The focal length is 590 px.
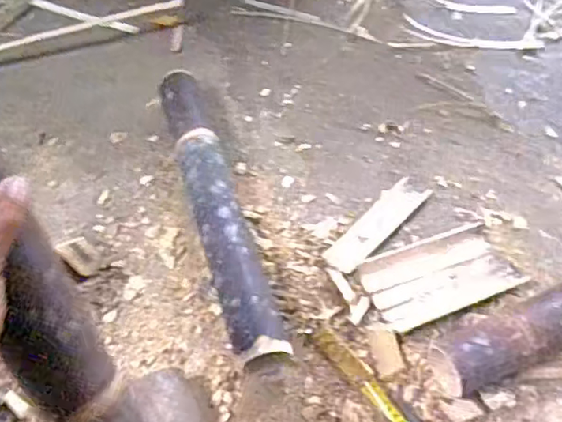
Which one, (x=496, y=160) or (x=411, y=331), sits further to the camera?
(x=496, y=160)

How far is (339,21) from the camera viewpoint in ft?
3.566

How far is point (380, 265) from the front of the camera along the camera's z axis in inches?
30.97

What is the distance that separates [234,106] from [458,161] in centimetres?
35.6

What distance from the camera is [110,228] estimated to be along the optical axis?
0.818 m

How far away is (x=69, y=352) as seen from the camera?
39.5 centimetres

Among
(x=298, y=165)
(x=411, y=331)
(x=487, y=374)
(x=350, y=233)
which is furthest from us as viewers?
(x=298, y=165)

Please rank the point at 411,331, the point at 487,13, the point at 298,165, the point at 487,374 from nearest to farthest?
the point at 487,374, the point at 411,331, the point at 298,165, the point at 487,13

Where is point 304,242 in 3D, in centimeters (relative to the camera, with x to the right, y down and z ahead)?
(3.1, 4.3, 81.2)

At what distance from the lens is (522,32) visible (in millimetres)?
1060

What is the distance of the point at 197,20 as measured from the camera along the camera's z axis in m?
1.078

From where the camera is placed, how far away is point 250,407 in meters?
0.683

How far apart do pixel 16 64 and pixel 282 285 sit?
1.922 feet

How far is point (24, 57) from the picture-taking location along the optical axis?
96.0 cm

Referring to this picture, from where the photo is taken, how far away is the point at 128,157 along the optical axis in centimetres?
89.0

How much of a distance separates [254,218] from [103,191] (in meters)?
0.233

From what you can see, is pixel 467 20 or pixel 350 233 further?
pixel 467 20

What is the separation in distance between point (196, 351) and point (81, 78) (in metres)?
0.567

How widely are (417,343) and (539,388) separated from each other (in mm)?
142

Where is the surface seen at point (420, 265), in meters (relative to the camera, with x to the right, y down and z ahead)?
(0.179, 0.071, 0.787)

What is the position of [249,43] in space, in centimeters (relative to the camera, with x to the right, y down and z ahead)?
(-5.8, -29.6, 105.1)

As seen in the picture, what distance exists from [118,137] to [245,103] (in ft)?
0.710

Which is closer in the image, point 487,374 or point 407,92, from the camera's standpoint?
point 487,374
